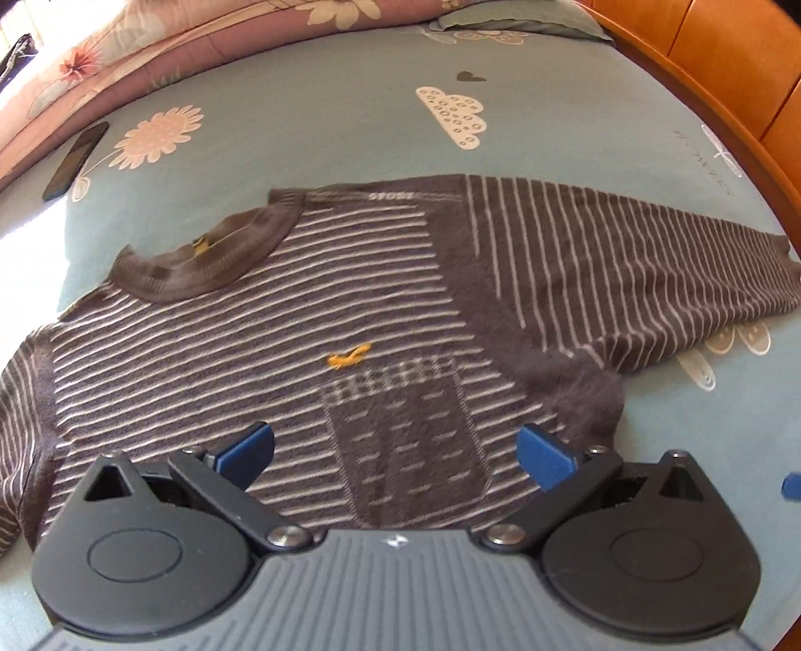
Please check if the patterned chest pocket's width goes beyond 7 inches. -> No
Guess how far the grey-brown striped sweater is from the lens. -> 10.4 inches
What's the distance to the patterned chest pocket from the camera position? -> 9.0 inches
